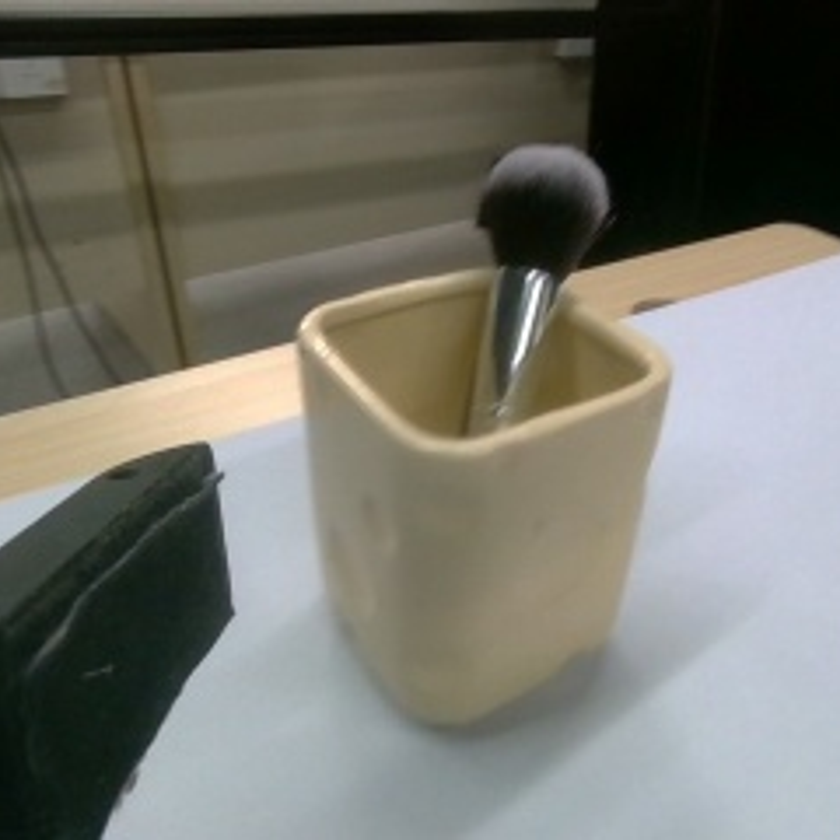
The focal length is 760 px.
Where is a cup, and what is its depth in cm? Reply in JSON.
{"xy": [481, 509], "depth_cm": 17.4}
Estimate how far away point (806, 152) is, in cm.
122.2
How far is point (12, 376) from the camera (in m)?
1.28
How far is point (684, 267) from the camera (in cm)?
58.6
